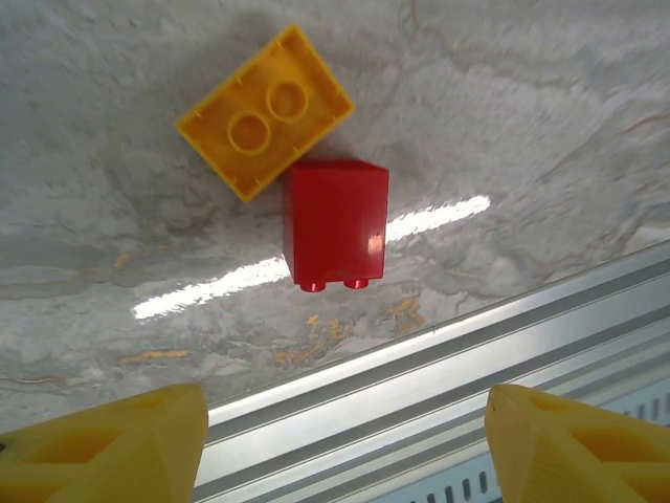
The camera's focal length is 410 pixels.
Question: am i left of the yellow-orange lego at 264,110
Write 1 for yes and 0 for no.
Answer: 0

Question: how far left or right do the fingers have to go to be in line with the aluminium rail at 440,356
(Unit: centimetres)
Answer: 4.7 centimetres to the right

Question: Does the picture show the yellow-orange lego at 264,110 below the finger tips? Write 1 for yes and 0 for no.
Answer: 0

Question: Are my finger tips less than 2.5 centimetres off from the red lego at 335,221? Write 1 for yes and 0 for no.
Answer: 0

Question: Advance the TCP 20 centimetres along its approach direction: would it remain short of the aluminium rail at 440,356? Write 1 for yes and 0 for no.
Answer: 0

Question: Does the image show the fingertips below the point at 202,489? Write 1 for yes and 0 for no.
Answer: 0

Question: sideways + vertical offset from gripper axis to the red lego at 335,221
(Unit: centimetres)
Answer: 0.3 centimetres to the left, 2.3 centimetres up

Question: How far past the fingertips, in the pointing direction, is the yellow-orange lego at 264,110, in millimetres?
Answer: Approx. 66 millimetres

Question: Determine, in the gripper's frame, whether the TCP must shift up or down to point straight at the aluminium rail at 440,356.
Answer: Down

